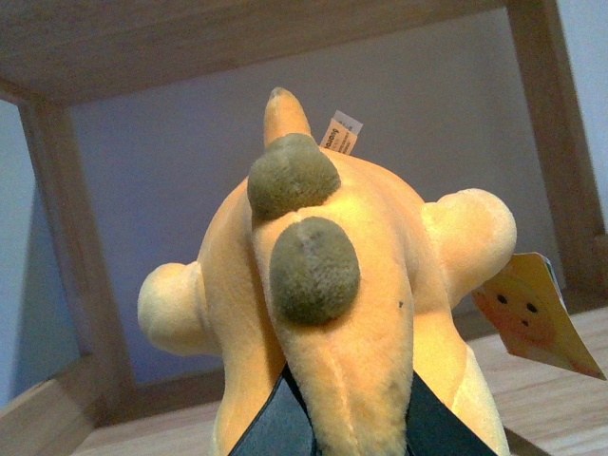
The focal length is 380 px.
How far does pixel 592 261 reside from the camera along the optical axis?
440 mm

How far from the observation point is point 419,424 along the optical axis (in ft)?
0.210

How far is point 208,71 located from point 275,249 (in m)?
0.443

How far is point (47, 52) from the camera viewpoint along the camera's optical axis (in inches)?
13.05

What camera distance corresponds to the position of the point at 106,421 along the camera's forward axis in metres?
0.419

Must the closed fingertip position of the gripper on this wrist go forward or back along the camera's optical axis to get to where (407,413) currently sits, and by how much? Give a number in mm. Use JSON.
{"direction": "back", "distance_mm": 34}

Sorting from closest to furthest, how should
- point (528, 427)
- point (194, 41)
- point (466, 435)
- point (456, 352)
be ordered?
point (466, 435)
point (456, 352)
point (528, 427)
point (194, 41)

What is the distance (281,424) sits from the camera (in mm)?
63

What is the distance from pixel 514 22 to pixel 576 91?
120 millimetres

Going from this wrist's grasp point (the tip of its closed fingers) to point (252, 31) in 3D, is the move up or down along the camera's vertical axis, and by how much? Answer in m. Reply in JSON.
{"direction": "up", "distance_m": 0.225}

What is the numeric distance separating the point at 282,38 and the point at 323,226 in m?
0.400

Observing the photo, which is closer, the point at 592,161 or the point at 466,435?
the point at 466,435

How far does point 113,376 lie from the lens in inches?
17.98

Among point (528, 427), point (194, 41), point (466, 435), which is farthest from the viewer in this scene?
point (194, 41)

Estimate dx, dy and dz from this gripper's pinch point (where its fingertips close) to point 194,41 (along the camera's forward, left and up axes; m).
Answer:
(0.272, 0.117, 0.212)

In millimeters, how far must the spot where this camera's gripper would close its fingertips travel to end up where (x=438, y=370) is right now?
45

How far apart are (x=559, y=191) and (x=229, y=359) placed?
1.599 ft

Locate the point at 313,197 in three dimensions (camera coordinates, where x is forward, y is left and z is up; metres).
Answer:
(0.079, -0.002, 0.007)

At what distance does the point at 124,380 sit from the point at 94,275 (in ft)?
0.454

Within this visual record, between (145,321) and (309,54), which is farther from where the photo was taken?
(309,54)

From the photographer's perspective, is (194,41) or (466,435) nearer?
(466,435)

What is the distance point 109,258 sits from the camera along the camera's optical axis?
48.6 centimetres

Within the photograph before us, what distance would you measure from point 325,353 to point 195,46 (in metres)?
0.396

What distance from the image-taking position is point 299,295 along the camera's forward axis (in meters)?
0.067

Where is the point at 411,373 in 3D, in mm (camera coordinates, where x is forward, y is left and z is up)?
(72, -21, -27)

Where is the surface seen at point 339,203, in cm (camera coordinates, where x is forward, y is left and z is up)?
(8.1, -0.8, 0.6)

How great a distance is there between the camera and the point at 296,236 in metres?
0.071
